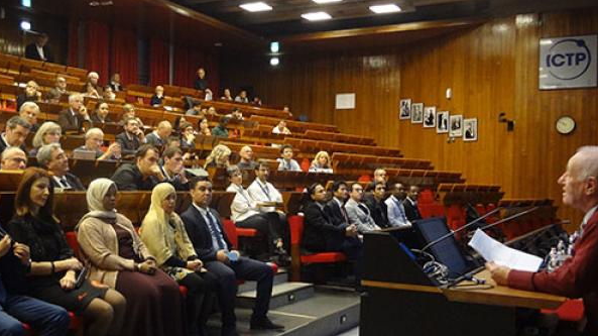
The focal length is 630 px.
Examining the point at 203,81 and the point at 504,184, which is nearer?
the point at 504,184

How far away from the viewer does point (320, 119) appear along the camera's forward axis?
14793 mm

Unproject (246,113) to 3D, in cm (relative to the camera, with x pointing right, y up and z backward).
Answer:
(-106, 109, -1264)

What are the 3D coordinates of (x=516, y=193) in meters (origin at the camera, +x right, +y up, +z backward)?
(3.81, -0.44, -11.13)

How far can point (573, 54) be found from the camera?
424 inches

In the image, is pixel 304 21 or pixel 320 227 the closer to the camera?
pixel 320 227

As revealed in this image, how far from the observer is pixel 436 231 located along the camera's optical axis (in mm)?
2780

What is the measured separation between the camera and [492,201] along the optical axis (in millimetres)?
10002

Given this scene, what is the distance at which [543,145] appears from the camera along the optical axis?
10.9 metres

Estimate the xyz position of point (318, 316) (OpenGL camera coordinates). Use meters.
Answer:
(0.13, -1.05, -4.45)

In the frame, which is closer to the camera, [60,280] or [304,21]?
[60,280]

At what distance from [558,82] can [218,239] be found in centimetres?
853

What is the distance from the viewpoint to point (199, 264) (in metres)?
3.67

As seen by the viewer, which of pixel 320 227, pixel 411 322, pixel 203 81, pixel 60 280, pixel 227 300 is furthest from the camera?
pixel 203 81

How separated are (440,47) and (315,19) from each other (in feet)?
8.68

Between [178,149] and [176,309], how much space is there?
1.87 m

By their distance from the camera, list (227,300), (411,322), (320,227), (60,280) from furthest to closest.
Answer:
(320,227) → (227,300) → (60,280) → (411,322)

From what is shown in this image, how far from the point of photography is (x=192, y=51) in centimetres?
1523

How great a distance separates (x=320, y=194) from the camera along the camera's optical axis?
5568 millimetres

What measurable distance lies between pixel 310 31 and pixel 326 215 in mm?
9150

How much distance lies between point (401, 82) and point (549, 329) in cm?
1174

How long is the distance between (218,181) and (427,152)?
7.45 metres

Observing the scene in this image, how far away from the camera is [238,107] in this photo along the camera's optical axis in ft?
41.2
